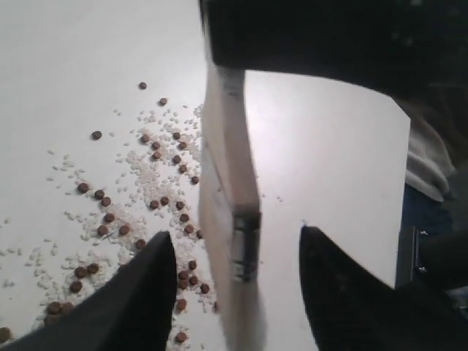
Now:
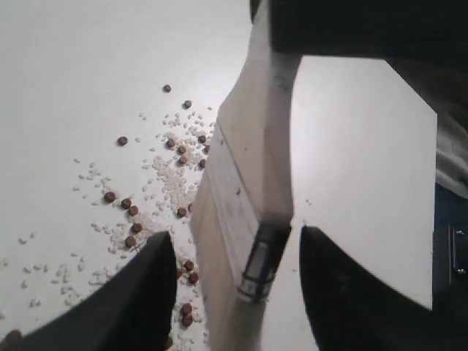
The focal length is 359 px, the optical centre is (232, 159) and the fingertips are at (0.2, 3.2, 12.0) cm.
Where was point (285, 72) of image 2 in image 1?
[233, 82]
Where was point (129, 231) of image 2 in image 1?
[101, 220]
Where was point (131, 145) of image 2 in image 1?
[105, 139]
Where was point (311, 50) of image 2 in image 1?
[251, 66]
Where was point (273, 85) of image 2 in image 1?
[224, 94]
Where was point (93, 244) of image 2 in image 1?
[66, 231]
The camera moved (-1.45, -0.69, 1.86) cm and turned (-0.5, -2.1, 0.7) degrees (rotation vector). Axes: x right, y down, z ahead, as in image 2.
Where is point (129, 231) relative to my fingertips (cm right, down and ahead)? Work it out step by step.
In image 1: (101, 220)
Lens distortion: small
Without the rotation = (101, 220) rotated by (0.5, 2.1, -0.7) degrees = (117, 218)
Disparity in y = 218 - 231 = -13 px
Pixels from centre = 218 - 159 = 59 px
Depth = (focal length × move down - pixels from centre × move ahead) / disparity = (359 × (-0.69) - 59 × 1.86) / (-13) = (-247.71 - 109.74) / (-13) = -357.45 / (-13) = 27.5 cm
Right of the camera = (x - centre x) × depth / focal length = (129 - 232) × 27.5 / 359 = -7.9 cm
Down from the camera = (y - centre y) × depth / focal length = (231 - 159) × 27.5 / 359 = 5.5 cm
Offset = (right, down, depth) - fingertips = (-7.9, 5.5, 27.5) - (0.2, 3.2, 12.0) = (-8.1, 2.3, 15.5) cm
Between the fingers? no
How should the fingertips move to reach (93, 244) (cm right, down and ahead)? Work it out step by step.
In image 1: (66, 231)
Lens distortion: small
Without the rotation = (66, 231) rotated by (0.5, 2.1, -0.7) degrees = (83, 229)
Disparity in y = 229 - 244 = -15 px
Pixels from centre = 229 - 159 = 70 px
Depth = (focal length × move down - pixels from centre × move ahead) / disparity = (359 × (-0.69) - 70 × 1.86) / (-15) = (-247.71 - 130.2) / (-15) = -377.91 / (-15) = 25.2 cm
Right of the camera ≈ -9.6 cm
Down from the camera ≈ 5.9 cm
Offset = (right, down, depth) - fingertips = (-9.6, 5.9, 25.2) - (0.2, 3.2, 12.0) = (-9.8, 2.7, 13.2) cm
Between the fingers? no
